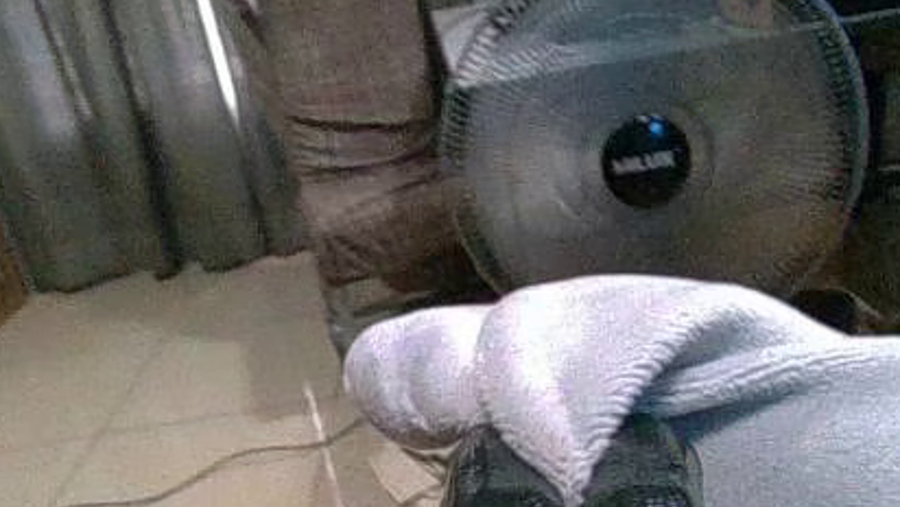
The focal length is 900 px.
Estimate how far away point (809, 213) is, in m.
0.957
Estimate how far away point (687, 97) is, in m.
0.920
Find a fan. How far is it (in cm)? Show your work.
Location: (654, 114)
Opposite edges: (447, 104), (866, 111)
Apparent span = √((866 - 447)² + (111 - 104)²) = 419 px
True span ≈ 43.4 cm
Depth = focal length × true span / apparent span = 900 × 43.4 / 419 = 93.2 cm
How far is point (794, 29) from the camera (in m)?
0.890
